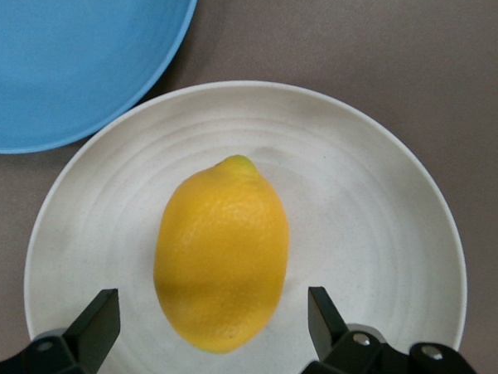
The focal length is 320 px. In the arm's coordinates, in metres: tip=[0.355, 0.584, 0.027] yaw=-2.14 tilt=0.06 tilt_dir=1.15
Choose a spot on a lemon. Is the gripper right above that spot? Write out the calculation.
Lemon: pixel (221, 254)
Going straight down, the gripper lands at: (213, 293)
Offset right in the picture: about 0.007 m
Offset up in the picture: about 0.032 m
Picture right, in the arm's axes = (cos(yaw), sin(yaw)) = (cos(-2.14), sin(-2.14)) = (-0.539, -0.842)
Picture up, in the arm's axes = (-sin(yaw), cos(yaw)) = (0.842, -0.539)
Move = offset right * picture right + offset up * picture up = 0.007 * (-0.539, -0.842) + 0.032 * (0.842, -0.539) = (0.023, -0.023) m
Target = tip + move = (0.355, 0.584) + (0.023, -0.023) = (0.378, 0.561) m
Distance to move = sqrt(0.023^2 + (-0.023)^2) = 0.033 m
Lined up (within 0.02 m)? 0.033 >= 0.02, so no
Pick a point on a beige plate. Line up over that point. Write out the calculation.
Beige plate: pixel (382, 225)
Going straight down, the gripper lands at: (213, 293)
Offset right in the picture: about 0.089 m
Offset up in the picture: about 0.032 m
Picture right, in the arm's axes = (cos(yaw), sin(yaw)) = (cos(-2.14), sin(-2.14)) = (-0.539, -0.842)
Picture up, in the arm's axes = (-sin(yaw), cos(yaw)) = (0.842, -0.539)
Move = offset right * picture right + offset up * picture up = 0.089 * (-0.539, -0.842) + 0.032 * (0.842, -0.539) = (-0.021, -0.092) m
Target = tip + move = (0.355, 0.584) + (-0.021, -0.092) = (0.334, 0.492) m
Distance to move = sqrt((-0.021)^2 + (-0.092)^2) = 0.094 m
Lined up before the move (within 0.02 m)? 0.094 >= 0.02, so no
